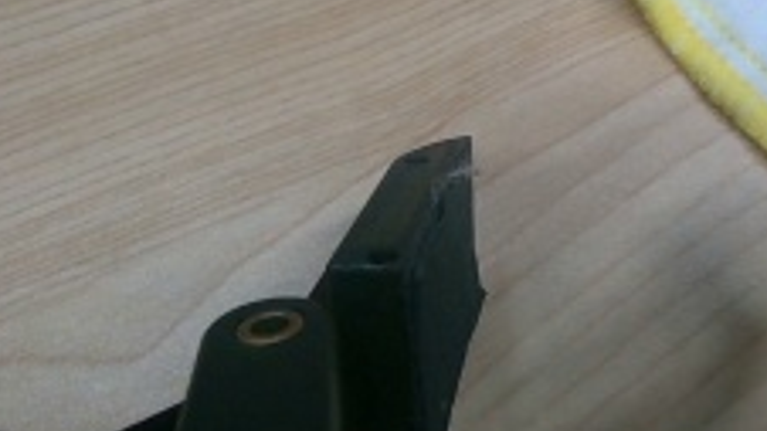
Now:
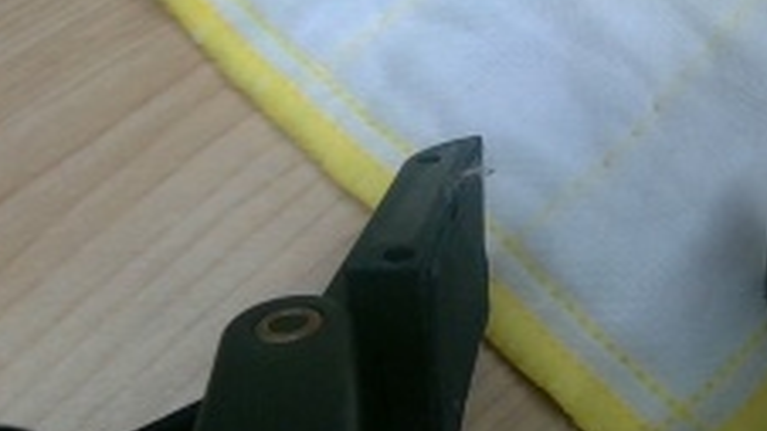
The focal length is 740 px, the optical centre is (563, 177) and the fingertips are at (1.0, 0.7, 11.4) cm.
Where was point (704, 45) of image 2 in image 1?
out of view
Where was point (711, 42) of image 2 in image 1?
out of view
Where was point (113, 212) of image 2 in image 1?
[607, 204]
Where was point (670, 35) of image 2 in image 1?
out of view
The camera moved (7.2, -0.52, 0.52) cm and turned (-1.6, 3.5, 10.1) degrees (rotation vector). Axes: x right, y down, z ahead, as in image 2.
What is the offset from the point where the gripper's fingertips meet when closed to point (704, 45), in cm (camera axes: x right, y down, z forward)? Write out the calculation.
Match in image 1: out of view, so can't triangulate
Depth by eye: about 12.0 cm
Right of the camera = (x - centre x) * depth / focal length = (704 - 563) * 12.0 / 740 = 2.3 cm
Down from the camera = (y - centre y) * depth / focal length = (45 - 177) * 12.0 / 740 = -2.1 cm
From the fingertips = (right, down, depth) - fingertips = (2.3, -2.1, 12.0) - (1.0, 0.7, 11.4) = (1.3, -2.8, 0.6) cm
Between the fingers? no
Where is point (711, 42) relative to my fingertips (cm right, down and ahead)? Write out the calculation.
Match in image 1: out of view, so can't triangulate
Depth by eye: about 12.0 cm
Right of the camera = (x - centre x) * depth / focal length = (711 - 563) * 12.0 / 740 = 2.4 cm
Down from the camera = (y - centre y) * depth / focal length = (42 - 177) * 12.0 / 740 = -2.2 cm
From the fingertips = (right, down, depth) - fingertips = (2.4, -2.2, 12.0) - (1.0, 0.7, 11.4) = (1.4, -2.9, 0.6) cm
Between the fingers? no
